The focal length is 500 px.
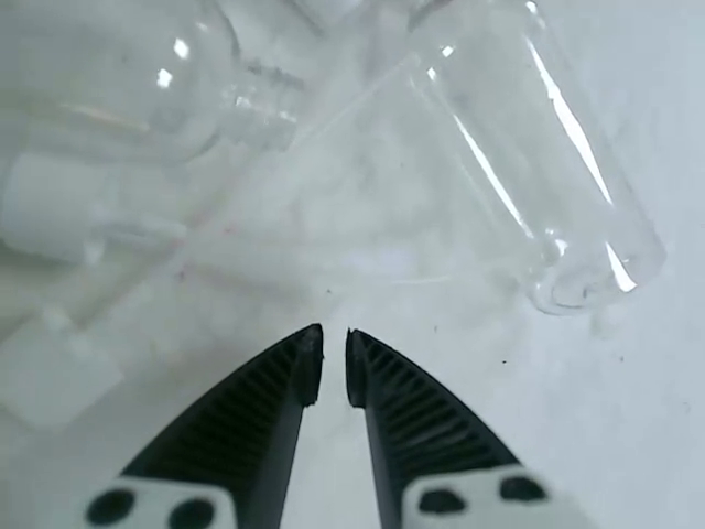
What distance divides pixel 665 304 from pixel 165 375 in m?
0.182

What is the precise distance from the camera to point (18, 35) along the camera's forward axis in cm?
11.5

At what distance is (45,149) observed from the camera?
4.63 inches

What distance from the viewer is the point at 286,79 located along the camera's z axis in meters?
0.140

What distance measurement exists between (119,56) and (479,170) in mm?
108

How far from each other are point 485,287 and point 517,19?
9.1cm

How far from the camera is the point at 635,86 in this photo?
188 millimetres

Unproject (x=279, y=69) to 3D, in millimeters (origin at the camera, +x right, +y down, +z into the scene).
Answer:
(-24, -54, 139)

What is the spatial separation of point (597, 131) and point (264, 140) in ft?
0.397

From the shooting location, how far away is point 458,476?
0.078 metres

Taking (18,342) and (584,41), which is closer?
(18,342)

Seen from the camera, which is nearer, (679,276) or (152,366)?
(152,366)

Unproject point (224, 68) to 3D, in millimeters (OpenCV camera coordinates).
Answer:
(-38, -52, 133)

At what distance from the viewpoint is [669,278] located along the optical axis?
0.195m

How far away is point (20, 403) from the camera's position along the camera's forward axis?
0.114 meters

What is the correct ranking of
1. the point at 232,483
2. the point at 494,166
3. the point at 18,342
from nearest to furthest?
the point at 232,483 < the point at 18,342 < the point at 494,166

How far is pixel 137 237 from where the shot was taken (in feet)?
0.412

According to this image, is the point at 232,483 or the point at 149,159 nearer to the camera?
the point at 232,483

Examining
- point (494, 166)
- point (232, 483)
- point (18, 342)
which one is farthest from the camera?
point (494, 166)

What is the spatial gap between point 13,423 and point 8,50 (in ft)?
0.284

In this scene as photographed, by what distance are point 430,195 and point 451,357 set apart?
52mm

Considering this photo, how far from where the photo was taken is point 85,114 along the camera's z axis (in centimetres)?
12.1

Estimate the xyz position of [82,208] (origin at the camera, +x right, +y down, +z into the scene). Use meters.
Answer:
(-0.068, -0.013, 0.120)
